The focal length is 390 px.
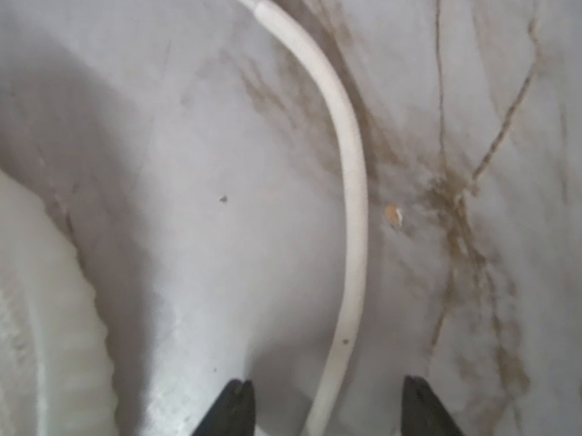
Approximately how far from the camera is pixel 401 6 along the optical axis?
0.085m

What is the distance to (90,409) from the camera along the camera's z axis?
9.5 cm

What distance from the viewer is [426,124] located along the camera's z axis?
9.0cm

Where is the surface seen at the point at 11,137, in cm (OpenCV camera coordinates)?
(-6.6, -1.8, 9.7)

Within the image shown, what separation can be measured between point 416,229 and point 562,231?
3.7 centimetres

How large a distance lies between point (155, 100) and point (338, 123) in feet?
0.143

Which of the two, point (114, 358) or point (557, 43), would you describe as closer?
point (557, 43)

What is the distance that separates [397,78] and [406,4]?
0.016 meters

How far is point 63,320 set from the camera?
88 millimetres

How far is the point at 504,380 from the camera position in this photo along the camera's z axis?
0.099m

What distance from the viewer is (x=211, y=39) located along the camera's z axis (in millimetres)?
90

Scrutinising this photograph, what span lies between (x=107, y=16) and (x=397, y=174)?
7.7cm

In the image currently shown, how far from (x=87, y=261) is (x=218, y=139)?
0.140 feet

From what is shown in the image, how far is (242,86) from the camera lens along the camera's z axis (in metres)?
0.091

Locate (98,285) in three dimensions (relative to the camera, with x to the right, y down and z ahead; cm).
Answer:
(-4.6, 1.5, 10.2)

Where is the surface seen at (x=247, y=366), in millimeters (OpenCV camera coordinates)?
(-10, 34, 103)

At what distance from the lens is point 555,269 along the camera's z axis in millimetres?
93

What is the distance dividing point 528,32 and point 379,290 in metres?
0.069

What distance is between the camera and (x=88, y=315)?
0.093 meters
